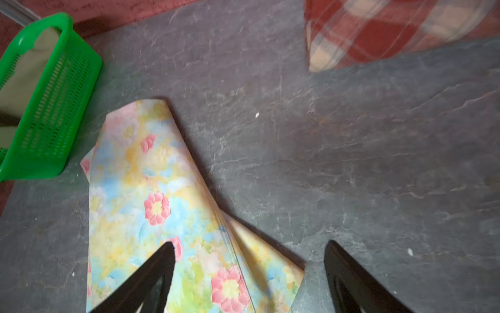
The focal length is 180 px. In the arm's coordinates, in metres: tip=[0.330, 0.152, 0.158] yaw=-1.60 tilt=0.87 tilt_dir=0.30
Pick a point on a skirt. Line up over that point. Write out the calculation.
Skirt: pixel (135, 203)
Going straight down, the gripper lands at: (285, 232)
Gap right in the image: about -0.221 m
Gap up in the image: about 0.038 m
Image right, in the arm's axes = (cos(yaw), sin(yaw)) = (cos(-1.60), sin(-1.60)) = (-0.029, -1.000)
Image up, in the arm's axes = (-sin(yaw), cos(yaw)) = (1.000, -0.029)
Move = gap right * image right + gap up * image up = -0.221 * (-0.029, -1.000) + 0.038 * (1.000, -0.029) = (0.044, 0.220) m
Goal = tip + move = (0.330, 0.152) + (0.044, 0.220) = (0.374, 0.372) m
Length of the move = sqrt(0.044^2 + 0.220^2) = 0.224 m
Lined up already (within 0.02 m)? 0.224 >= 0.02, so no
